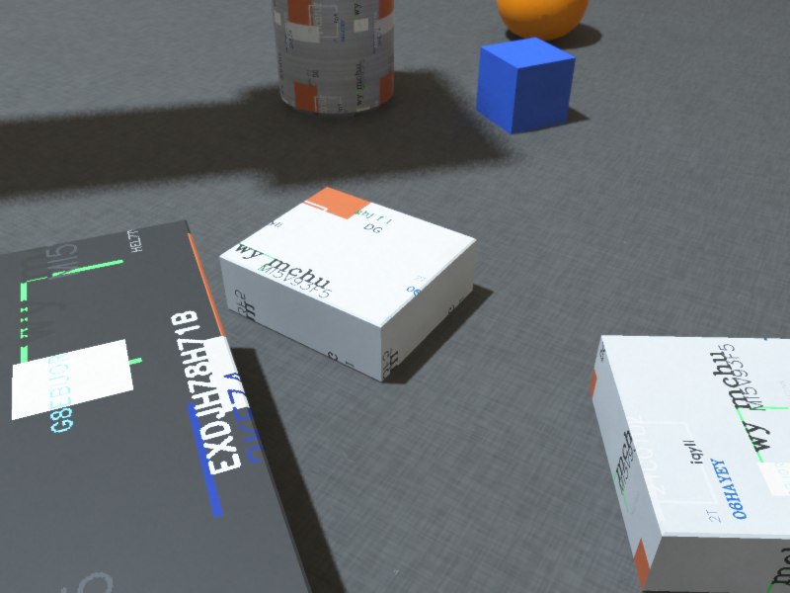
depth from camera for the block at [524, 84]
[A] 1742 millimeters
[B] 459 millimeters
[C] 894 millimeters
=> B
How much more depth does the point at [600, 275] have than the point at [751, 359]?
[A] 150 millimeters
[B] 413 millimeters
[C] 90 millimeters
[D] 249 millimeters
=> C
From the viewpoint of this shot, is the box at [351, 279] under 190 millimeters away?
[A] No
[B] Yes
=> A
